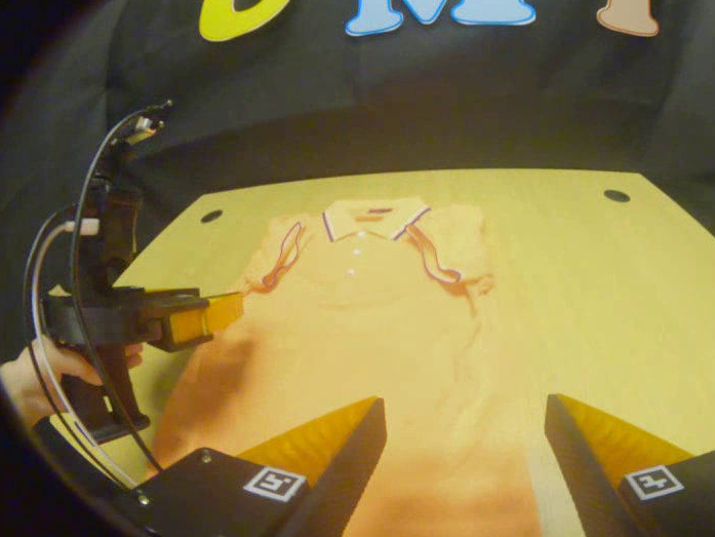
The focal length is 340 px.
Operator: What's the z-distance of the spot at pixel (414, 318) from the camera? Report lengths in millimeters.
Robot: 337 mm from the camera.
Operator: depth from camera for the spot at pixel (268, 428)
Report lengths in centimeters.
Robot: The camera is 26.4 cm from the spot at pixel (268, 428).
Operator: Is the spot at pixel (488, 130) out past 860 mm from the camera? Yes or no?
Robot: No.
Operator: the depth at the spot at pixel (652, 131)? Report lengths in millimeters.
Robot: Approximately 430 mm.
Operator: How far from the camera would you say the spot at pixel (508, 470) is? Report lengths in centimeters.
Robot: The camera is 18.5 cm from the spot at pixel (508, 470).
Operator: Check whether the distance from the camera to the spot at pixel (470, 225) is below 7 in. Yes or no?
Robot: No.
